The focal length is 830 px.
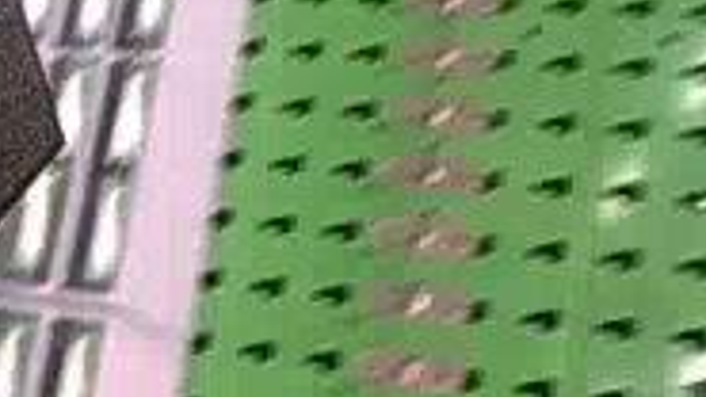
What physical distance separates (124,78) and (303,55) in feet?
0.676

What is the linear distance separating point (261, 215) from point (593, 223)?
244 millimetres

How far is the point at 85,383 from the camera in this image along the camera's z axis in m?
0.451

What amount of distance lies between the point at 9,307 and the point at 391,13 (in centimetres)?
38.5

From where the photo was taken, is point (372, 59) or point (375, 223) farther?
point (372, 59)

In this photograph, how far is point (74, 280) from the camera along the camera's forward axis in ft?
1.568

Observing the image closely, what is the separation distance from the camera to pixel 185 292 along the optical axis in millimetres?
597

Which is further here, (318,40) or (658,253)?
(318,40)

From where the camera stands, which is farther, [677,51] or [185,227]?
[677,51]

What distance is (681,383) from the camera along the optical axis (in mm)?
580

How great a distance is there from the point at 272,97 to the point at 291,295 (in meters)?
0.166

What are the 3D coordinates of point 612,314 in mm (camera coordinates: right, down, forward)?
(178, 82, 598)

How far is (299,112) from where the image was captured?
68.0 cm

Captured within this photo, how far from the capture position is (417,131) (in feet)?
2.147

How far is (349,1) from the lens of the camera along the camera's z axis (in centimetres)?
69.6

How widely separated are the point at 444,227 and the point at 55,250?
287mm

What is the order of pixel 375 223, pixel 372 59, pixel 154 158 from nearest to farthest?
pixel 154 158, pixel 375 223, pixel 372 59

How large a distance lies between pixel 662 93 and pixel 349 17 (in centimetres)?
24.5

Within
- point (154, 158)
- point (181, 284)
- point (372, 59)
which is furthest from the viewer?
point (372, 59)

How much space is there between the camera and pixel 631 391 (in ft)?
1.904

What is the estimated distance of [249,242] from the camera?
637 mm

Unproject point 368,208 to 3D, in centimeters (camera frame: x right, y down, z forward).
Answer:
(1.0, 0.8, 63.8)

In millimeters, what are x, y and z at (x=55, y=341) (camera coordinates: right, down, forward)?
(-176, 84, 465)
